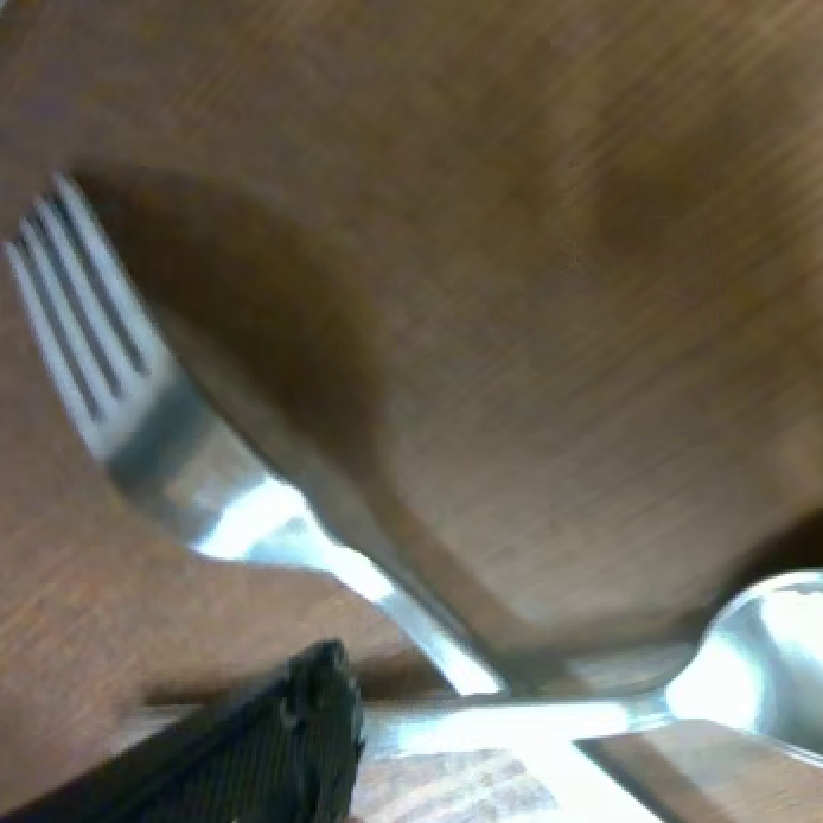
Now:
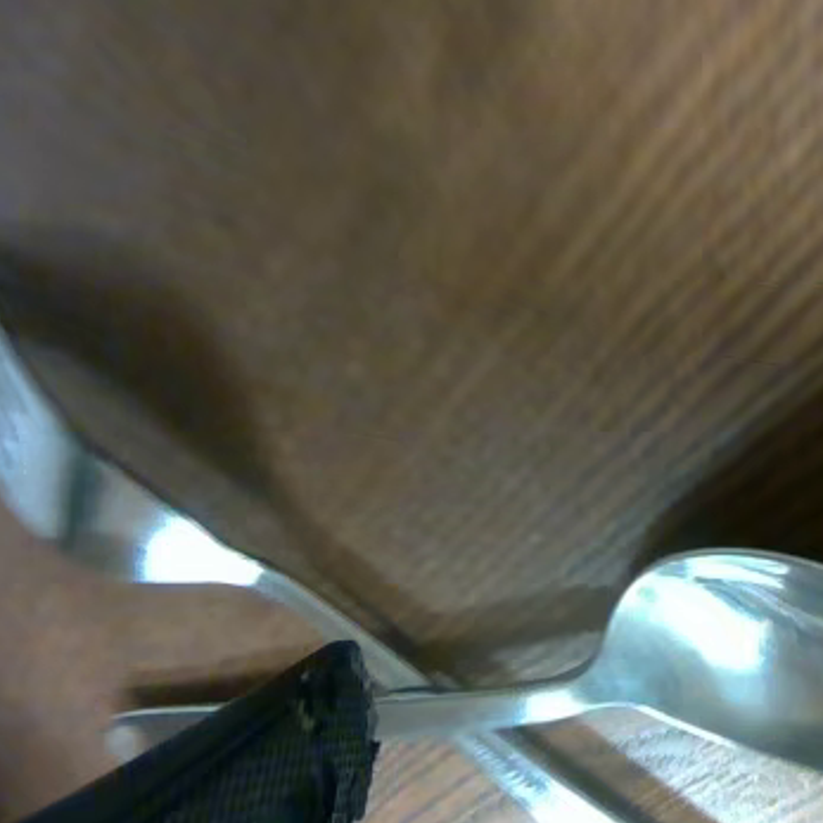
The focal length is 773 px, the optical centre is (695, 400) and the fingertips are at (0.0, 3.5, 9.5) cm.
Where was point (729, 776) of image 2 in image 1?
[774, 792]
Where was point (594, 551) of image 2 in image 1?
[697, 569]
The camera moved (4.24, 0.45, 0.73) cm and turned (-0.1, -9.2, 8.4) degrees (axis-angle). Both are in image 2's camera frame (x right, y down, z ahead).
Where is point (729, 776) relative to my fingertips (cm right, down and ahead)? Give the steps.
In image 1: (774, 792)
Lens distortion: small
Without the rotation = (774, 792) rotated by (0.1, 9.2, -8.4) degrees = (961, 779)
Parallax in x = 961 − 729 = 232 px
Pixels from centre = 961 − 695 = 266 px
Depth = (focal length × move right − pixels from centre × move ahead) ÷ parallax = (773 × 4.24 − 266 × 0.73) ÷ 232 = (3277.52 − 194.18) ÷ 232 = 3083.34 ÷ 232 = 13.3 cm
Right of the camera = (x − centre x) × depth ÷ focal length = (729 − 695) × 13.3 ÷ 773 = 0.6 cm
Down from the camera = (y − centre y) × depth ÷ focal length = (776 − 400) × 13.3 ÷ 773 = 6.5 cm
Offset = (right, down, depth) − fingertips = (0.6, 6.5, 13.3) − (0.0, 3.5, 9.5) = (0.6, 3.0, 3.8) cm
If I closed now, would that point be between the fingertips? no
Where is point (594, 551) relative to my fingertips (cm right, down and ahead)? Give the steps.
In image 1: (697, 569)
Lens distortion: small
Without the rotation = (697, 569) rotated by (0.1, 9.2, -8.4) degrees = (847, 559)
Parallax in x = 847 − 594 = 253 px
Pixels from centre = 847 − 695 = 152 px
Depth = (focal length × move right − pixels from centre × move ahead) ÷ parallax = (773 × 4.24 − 152 × 0.73) ÷ 253 = (3277.52 − 110.96) ÷ 253 = 3166.56 ÷ 253 = 12.5 cm
Right of the camera = (x − centre x) × depth ÷ focal length = (594 − 695) × 12.5 ÷ 773 = -1.6 cm
Down from the camera = (y − centre y) × depth ÷ focal length = (551 − 400) × 12.5 ÷ 773 = 2.4 cm
Offset = (right, down, depth) − fingertips = (-1.6, 2.4, 12.5) − (0.0, 3.5, 9.5) = (-1.6, -1.1, 3.0) cm
If I closed now, would that point be between the fingertips? no
